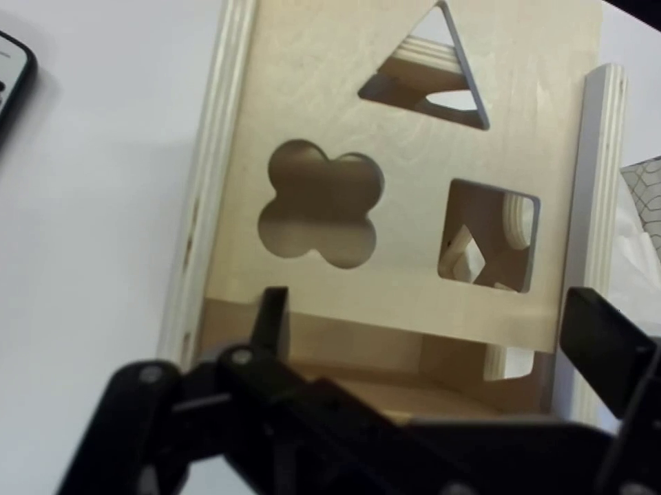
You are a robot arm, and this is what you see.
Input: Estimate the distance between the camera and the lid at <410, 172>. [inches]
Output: 6.6 inches.
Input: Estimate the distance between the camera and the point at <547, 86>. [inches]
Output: 7.0 inches.
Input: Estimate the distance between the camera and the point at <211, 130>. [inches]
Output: 5.8 inches.
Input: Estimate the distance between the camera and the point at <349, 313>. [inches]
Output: 6.3 inches.
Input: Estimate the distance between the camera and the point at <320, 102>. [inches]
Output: 6.3 inches.
